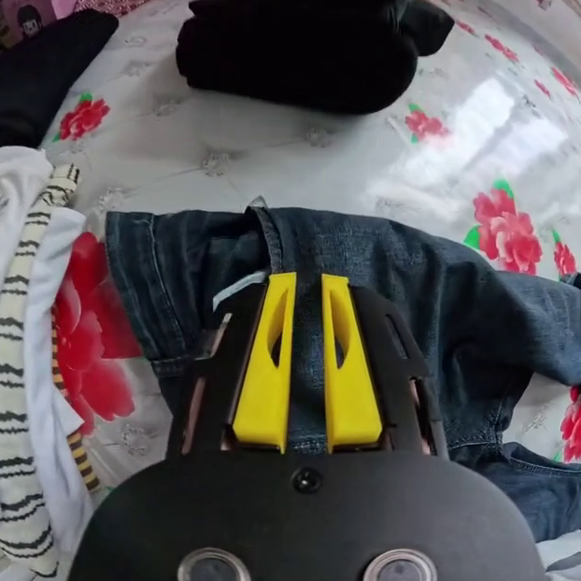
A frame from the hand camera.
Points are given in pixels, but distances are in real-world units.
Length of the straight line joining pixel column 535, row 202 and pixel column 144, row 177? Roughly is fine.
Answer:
637 millimeters
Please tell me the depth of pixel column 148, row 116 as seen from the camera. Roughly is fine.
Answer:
283 millimeters
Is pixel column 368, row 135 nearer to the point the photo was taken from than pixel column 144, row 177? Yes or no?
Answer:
No
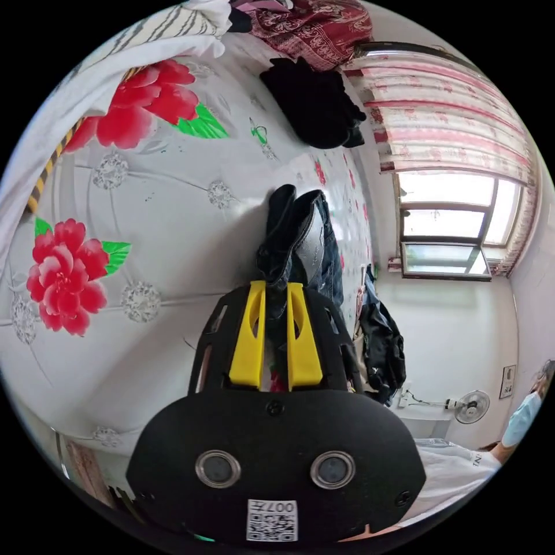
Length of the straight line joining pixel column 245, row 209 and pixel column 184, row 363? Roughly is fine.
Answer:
218 millimeters
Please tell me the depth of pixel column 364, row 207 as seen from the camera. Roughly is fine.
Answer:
1511 millimeters
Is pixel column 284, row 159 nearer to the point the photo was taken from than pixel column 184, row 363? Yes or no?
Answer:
No
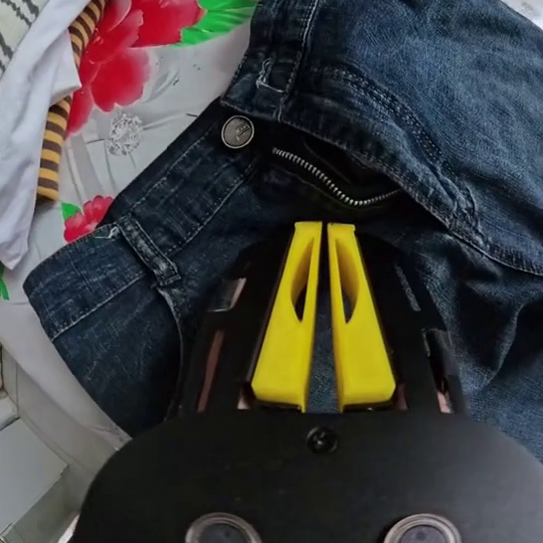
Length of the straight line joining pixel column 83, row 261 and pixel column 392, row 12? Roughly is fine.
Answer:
291 millimeters
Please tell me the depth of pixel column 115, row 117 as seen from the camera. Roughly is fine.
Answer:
205 millimeters
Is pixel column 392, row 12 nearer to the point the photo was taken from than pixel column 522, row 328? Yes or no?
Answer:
Yes
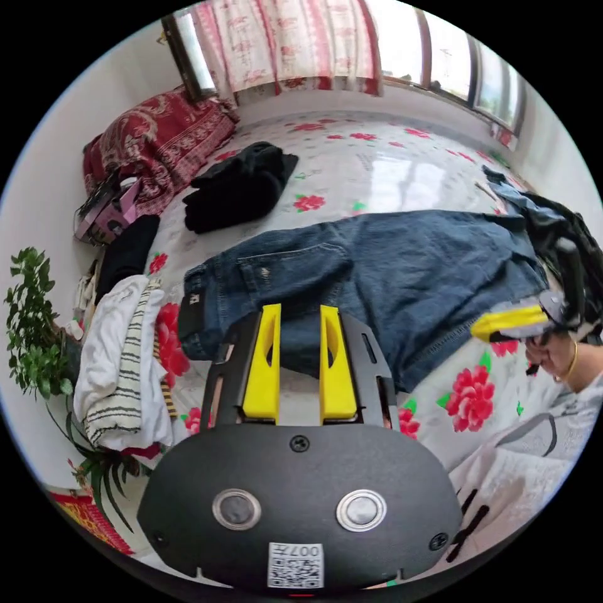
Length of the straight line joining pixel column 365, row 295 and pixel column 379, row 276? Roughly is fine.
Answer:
61 millimeters
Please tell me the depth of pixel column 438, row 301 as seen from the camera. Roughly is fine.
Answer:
304 millimeters
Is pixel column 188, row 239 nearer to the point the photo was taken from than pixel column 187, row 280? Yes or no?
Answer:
No
